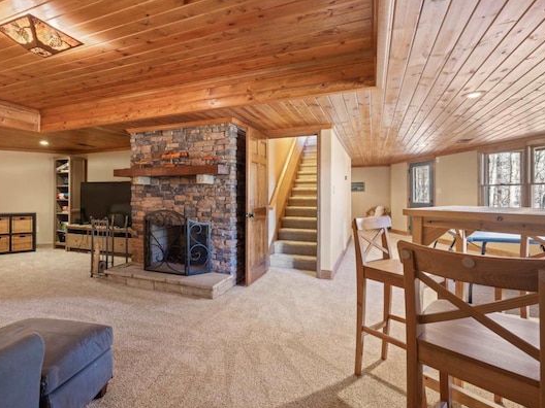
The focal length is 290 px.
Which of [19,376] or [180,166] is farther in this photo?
[180,166]

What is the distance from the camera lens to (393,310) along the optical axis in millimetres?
3010

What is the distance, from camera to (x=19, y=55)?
237cm

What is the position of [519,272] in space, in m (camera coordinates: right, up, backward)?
(0.69, -0.19, -0.85)

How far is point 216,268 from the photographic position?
3.72m

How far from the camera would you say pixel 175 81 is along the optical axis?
3.01 metres

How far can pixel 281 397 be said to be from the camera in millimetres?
1691

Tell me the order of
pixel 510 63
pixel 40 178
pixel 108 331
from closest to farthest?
pixel 108 331 < pixel 510 63 < pixel 40 178

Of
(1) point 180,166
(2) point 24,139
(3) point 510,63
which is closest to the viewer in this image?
(3) point 510,63

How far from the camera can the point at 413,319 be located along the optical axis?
111cm

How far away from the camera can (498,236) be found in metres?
3.49

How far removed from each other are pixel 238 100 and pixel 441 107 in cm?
229

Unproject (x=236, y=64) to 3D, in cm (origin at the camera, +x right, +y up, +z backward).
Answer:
(-34, 130, -263)

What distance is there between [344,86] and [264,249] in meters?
2.53

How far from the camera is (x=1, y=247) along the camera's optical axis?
16.8ft

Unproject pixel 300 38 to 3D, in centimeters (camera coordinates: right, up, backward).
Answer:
(21, 128, -222)

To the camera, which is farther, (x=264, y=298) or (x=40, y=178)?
(x=40, y=178)

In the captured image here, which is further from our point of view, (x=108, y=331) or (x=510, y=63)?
(x=510, y=63)

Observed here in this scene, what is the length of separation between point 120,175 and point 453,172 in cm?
692

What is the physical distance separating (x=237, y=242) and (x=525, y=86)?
3349 millimetres

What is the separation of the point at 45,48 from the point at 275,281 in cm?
345

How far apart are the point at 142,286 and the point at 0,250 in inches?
154

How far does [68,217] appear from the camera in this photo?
595 cm
